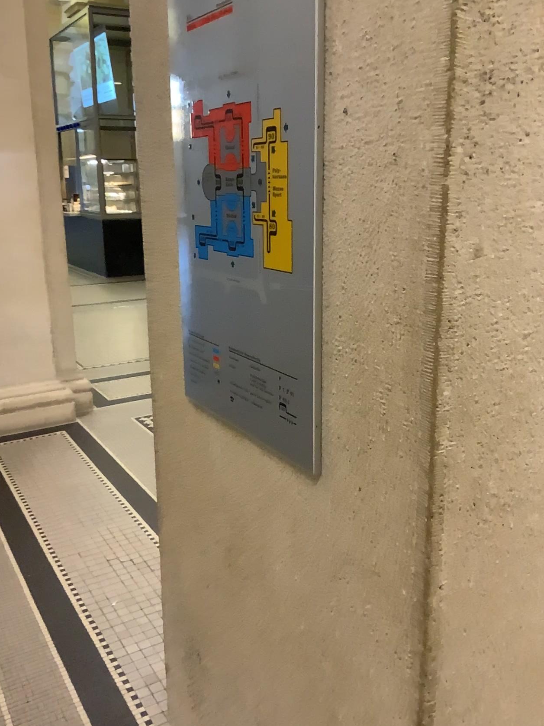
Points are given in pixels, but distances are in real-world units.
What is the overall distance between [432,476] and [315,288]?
0.91 feet

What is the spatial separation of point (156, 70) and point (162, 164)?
17cm

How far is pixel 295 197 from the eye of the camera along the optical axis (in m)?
0.88

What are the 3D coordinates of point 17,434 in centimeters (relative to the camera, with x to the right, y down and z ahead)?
(-162, 46, 439)

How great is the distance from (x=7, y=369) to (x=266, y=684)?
12.0ft

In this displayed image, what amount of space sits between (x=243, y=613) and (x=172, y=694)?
1.84ft

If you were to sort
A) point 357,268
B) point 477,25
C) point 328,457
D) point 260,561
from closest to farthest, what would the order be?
point 477,25 < point 357,268 < point 328,457 < point 260,561

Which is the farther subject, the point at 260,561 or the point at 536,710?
the point at 260,561

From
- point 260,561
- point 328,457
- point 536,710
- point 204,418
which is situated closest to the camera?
point 328,457

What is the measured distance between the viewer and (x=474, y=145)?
2.27 ft

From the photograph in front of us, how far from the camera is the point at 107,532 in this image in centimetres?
318

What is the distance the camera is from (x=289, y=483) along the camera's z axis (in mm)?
1029

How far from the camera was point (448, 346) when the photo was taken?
0.74m

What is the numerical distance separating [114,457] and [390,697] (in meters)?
3.30

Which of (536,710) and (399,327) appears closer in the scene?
(399,327)

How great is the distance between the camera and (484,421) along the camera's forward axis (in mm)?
793

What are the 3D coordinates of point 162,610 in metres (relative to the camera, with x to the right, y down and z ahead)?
(-0.26, 0.58, 1.65)

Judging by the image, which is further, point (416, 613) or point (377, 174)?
point (416, 613)

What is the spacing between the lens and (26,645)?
2406 millimetres

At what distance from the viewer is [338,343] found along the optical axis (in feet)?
2.86

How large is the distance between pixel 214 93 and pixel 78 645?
2.03 metres

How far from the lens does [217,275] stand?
3.60 ft

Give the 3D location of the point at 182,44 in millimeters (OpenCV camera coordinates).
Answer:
(-144, -512, 1096)
